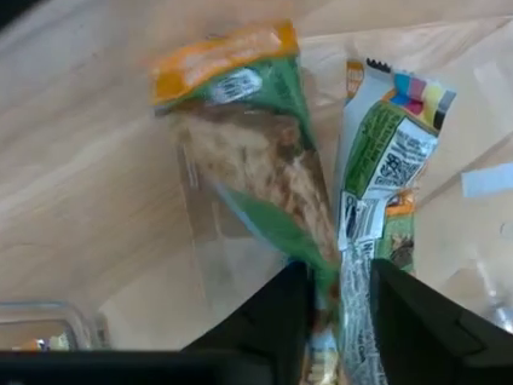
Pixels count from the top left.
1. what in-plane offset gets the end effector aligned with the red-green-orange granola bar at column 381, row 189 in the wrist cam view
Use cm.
right 1.0cm / up 2.5cm
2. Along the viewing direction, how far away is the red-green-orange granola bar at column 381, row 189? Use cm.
10.3cm
